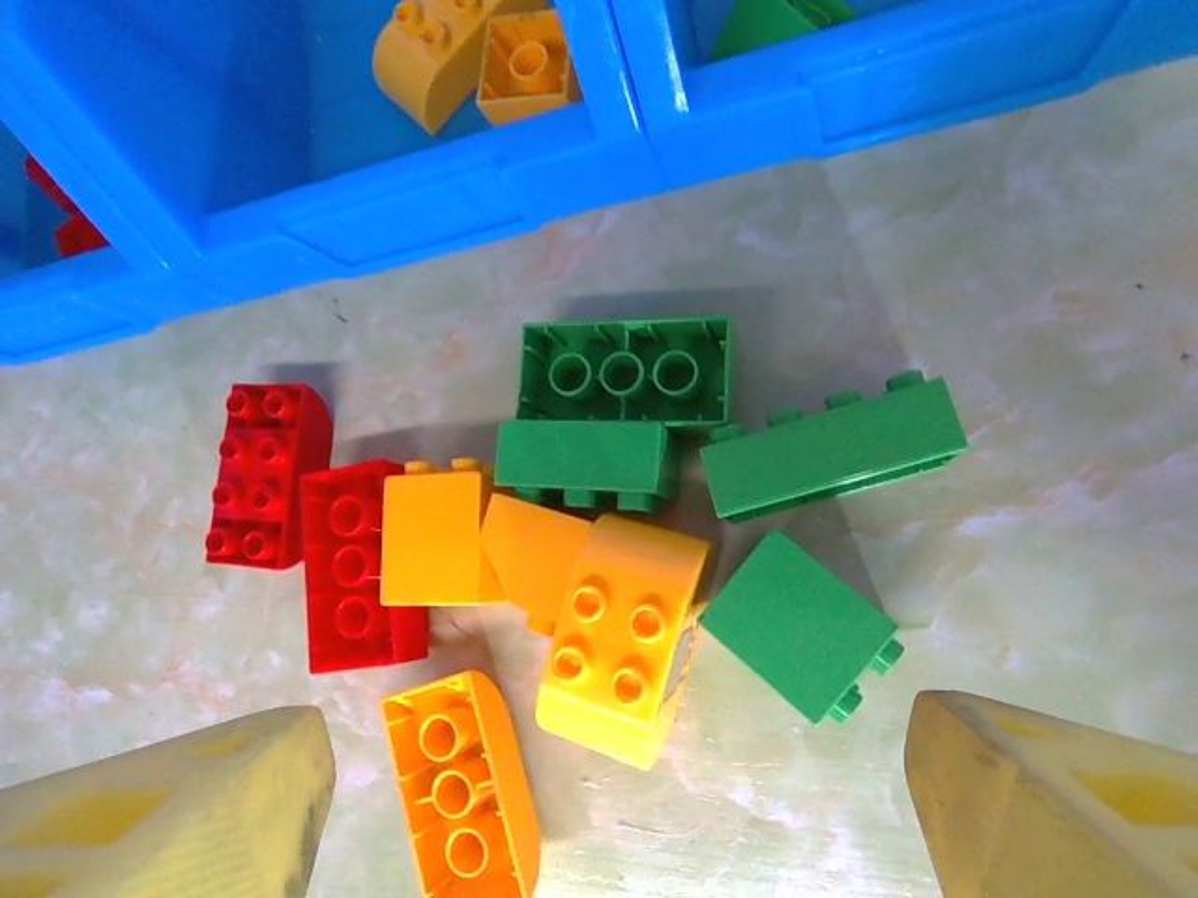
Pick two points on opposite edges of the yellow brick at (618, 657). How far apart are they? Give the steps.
Physical size: about 6.0 cm
Endpoints: (591, 750), (657, 527)
Size in pixels = sqrt((657 - 591)^2 + (750 - 527)^2) = 233 px
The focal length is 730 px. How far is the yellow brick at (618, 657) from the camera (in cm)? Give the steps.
Distance from the camera = focal length * physical size / size in pixels = 730 * 6.0 / 233 = 18.8 cm
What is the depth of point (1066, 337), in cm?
20.2
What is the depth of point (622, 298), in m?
0.241
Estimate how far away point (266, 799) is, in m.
0.078
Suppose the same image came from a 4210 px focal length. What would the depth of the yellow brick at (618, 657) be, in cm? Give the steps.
Distance from the camera = focal length * physical size / size in pixels = 4210 * 6.0 / 233 = 108.4 cm
